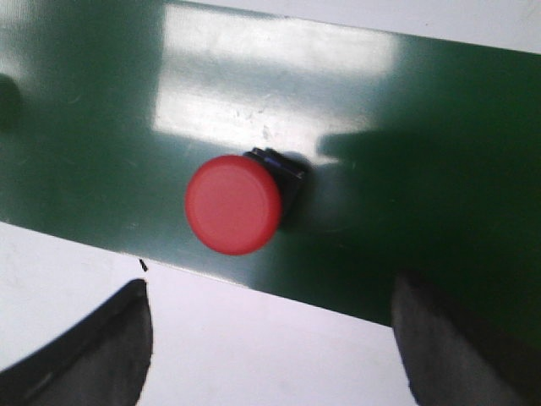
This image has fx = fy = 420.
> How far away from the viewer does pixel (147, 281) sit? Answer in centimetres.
32.9cm.
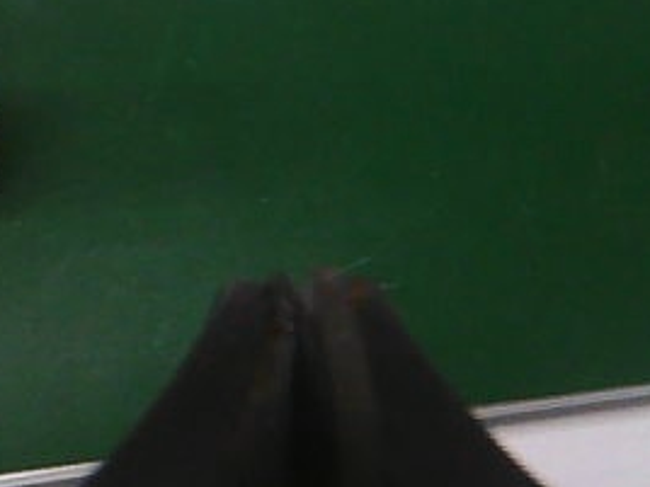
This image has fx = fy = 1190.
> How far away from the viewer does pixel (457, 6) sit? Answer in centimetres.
35.2cm.
